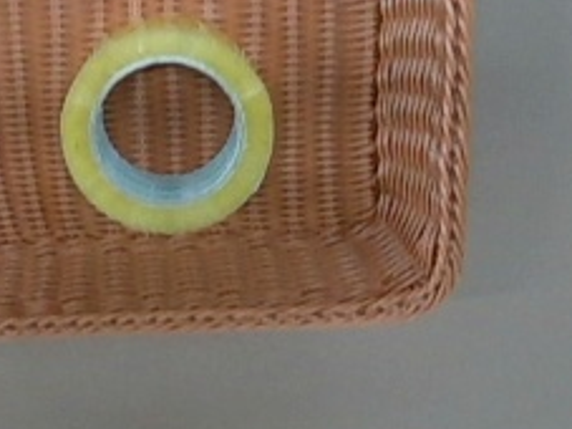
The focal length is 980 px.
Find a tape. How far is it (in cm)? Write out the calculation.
Pixel: (167, 203)
Opposite edges: (61, 127), (273, 127)
Apparent size = 273 - 61 = 212 px
Actual size ≈ 11.1 cm
Distance from the camera = focal length · actual size / apparent size = 980 · 11.1 / 212 = 51.3 cm
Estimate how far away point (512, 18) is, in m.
0.555
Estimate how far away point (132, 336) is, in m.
0.607
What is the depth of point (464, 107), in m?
0.505
